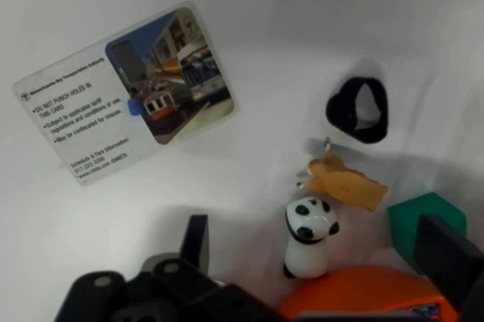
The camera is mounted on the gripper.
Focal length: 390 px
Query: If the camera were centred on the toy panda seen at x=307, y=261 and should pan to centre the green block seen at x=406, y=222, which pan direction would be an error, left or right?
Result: left
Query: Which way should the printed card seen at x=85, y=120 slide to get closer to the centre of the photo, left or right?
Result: right
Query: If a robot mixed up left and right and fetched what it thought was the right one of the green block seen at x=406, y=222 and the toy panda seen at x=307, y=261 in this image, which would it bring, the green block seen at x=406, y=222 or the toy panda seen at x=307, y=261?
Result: the toy panda
